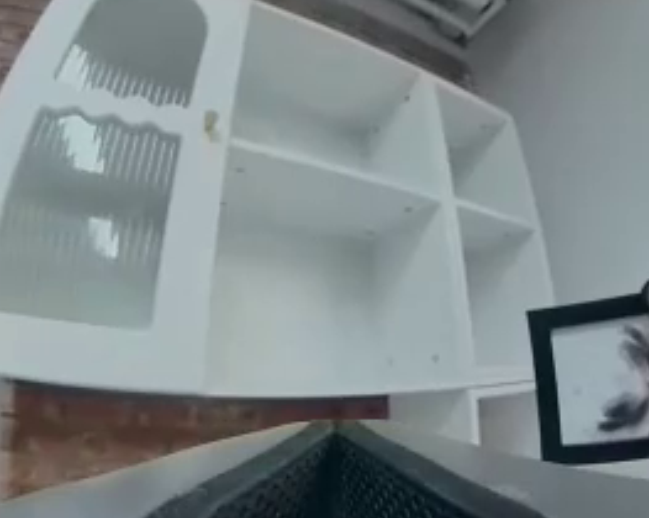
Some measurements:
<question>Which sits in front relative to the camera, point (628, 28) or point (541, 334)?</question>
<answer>point (541, 334)</answer>
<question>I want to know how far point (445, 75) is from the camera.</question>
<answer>136.9 cm</answer>
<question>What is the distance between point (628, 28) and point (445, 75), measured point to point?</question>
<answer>69.4 cm</answer>
